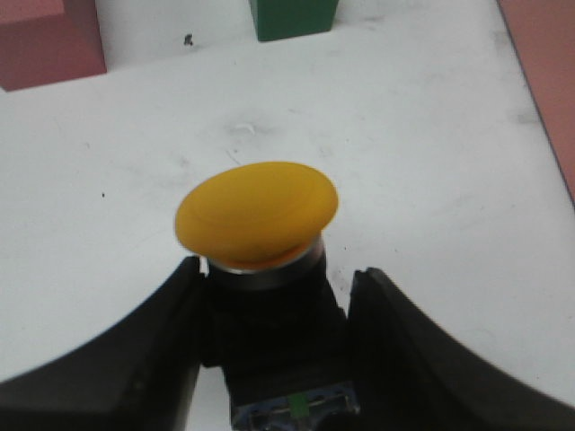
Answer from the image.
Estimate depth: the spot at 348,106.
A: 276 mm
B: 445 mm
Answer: A
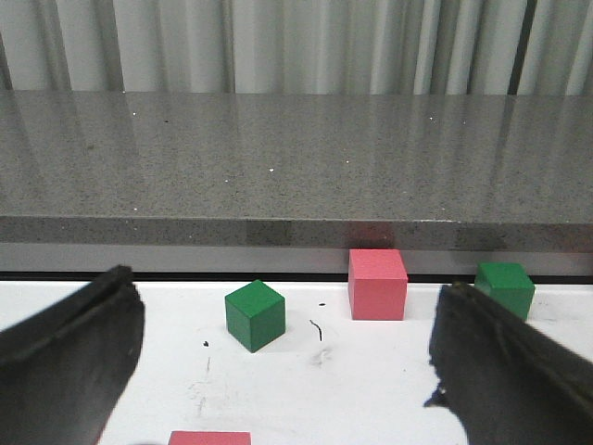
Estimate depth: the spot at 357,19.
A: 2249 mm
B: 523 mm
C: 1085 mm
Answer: C
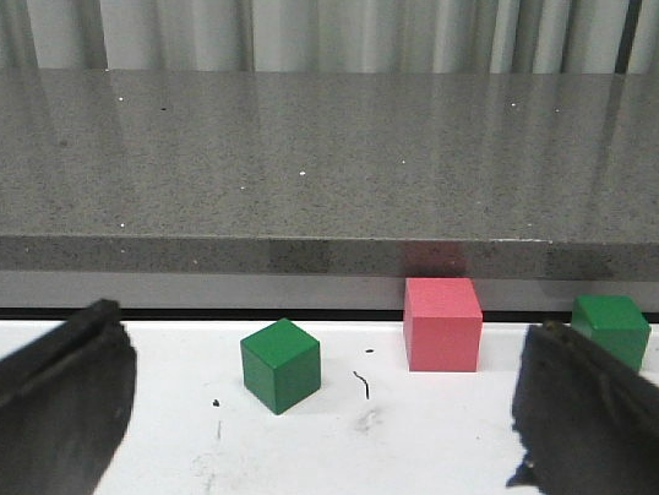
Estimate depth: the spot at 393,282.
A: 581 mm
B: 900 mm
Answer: A
